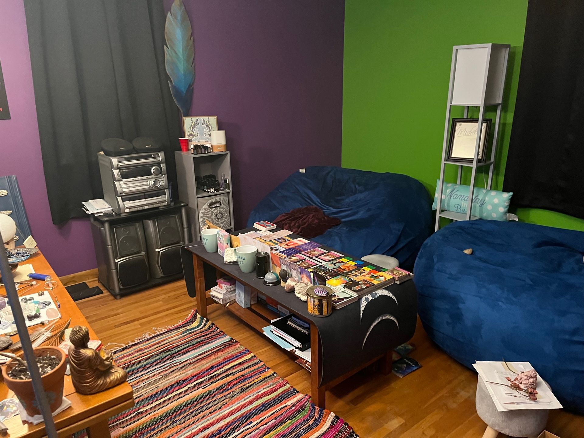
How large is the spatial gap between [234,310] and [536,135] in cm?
247

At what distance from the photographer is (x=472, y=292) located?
7.00 feet

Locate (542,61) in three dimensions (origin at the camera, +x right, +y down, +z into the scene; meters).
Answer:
(1.74, -1.09, 2.96)

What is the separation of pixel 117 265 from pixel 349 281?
187 centimetres

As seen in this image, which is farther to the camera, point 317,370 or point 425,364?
point 425,364

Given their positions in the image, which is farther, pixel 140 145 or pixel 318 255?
pixel 140 145

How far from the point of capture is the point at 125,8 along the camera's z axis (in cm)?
320

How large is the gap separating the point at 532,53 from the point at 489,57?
0.33 meters

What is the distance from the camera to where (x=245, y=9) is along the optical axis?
3.83 metres

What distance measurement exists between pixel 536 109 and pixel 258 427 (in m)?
2.80

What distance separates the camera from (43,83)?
117 inches

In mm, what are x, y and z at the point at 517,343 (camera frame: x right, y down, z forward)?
(1026, 566, 1931)

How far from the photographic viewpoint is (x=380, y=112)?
14.0ft

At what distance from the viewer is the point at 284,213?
11.7ft

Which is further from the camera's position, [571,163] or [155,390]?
[571,163]

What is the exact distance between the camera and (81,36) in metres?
3.07

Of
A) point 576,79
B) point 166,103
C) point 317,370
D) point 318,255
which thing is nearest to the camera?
point 317,370

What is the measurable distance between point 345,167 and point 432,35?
169cm

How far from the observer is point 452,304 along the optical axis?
2.19 meters

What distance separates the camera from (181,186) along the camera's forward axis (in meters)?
3.58

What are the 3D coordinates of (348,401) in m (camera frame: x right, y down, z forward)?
(0.27, 0.87, 2.03)

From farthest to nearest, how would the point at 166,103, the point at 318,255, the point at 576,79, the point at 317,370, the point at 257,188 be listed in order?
the point at 257,188 > the point at 166,103 > the point at 576,79 > the point at 318,255 > the point at 317,370

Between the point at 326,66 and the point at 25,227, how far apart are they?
10.5ft
